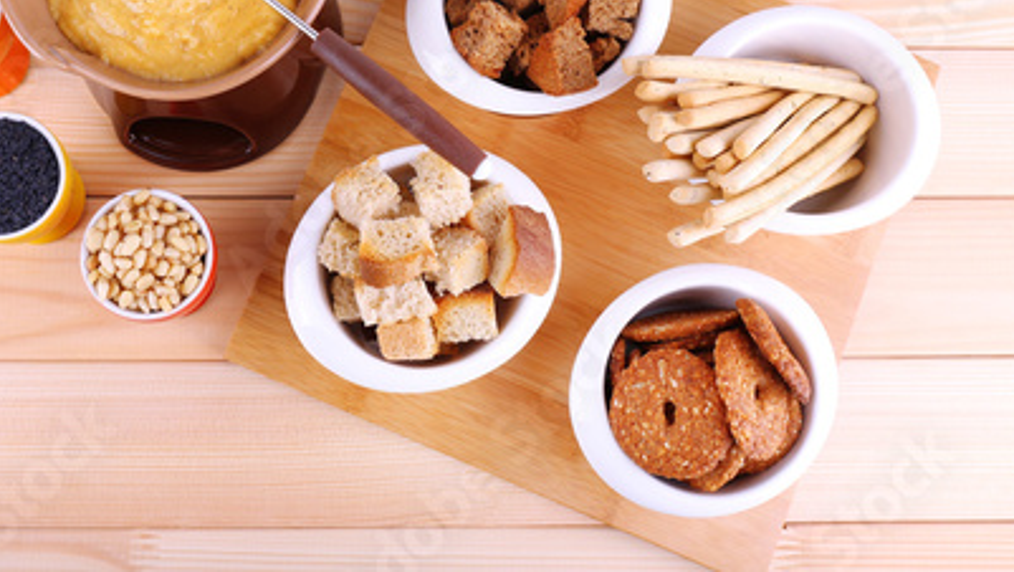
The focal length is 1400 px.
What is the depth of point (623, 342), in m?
0.634
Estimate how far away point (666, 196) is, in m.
0.674
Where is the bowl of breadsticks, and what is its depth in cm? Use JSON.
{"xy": [790, 125], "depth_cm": 62.1}
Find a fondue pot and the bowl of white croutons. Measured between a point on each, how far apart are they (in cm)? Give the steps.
Fondue pot: pixel (120, 92), depth ≈ 61.4 cm
Bowl of white croutons: pixel (421, 272), depth ≈ 60.2 cm
Difference in the image plane ≈ 15.3 cm
Depth difference = 61.4 - 60.2 = 1.2 cm
Straight-line distance = √(difference in the image plane² + depth difference²) = √(15.3² + 1.2²) = 15.3 cm
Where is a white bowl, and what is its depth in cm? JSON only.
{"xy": [367, 358], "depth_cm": 61.7}
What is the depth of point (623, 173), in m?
0.676
